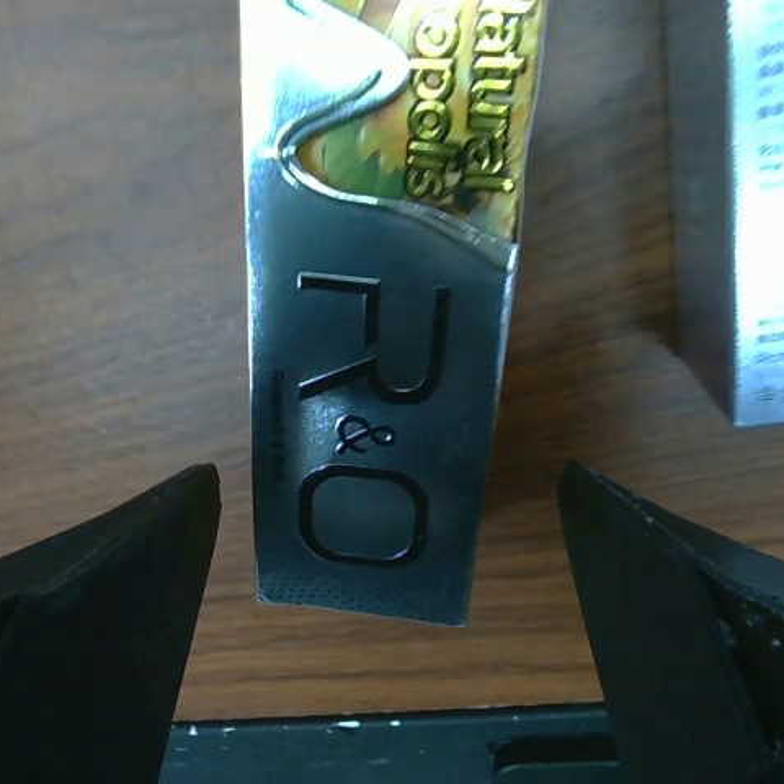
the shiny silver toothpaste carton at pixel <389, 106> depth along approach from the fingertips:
1.5 centimetres.
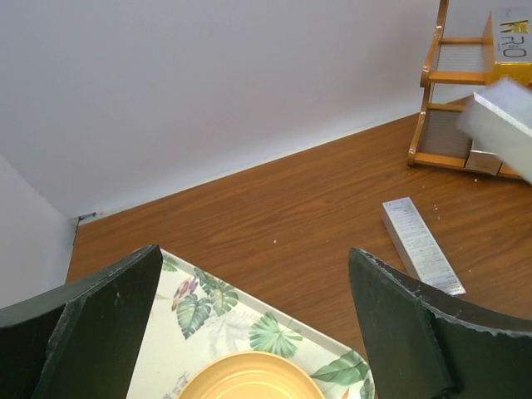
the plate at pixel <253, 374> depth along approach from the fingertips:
2.5 centimetres.
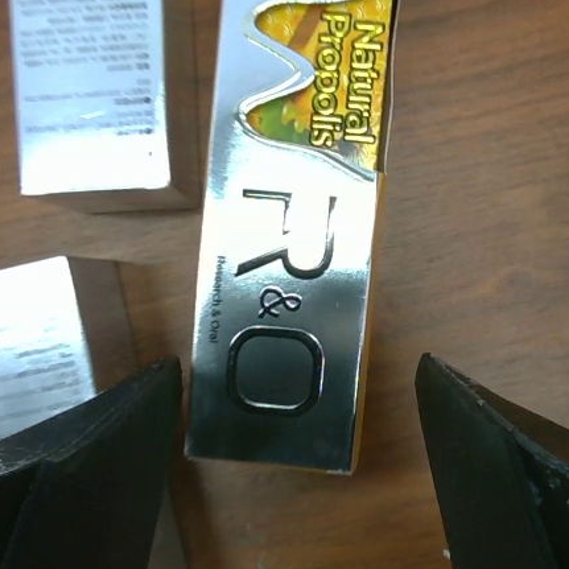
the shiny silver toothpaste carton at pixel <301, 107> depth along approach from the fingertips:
4.8 centimetres.
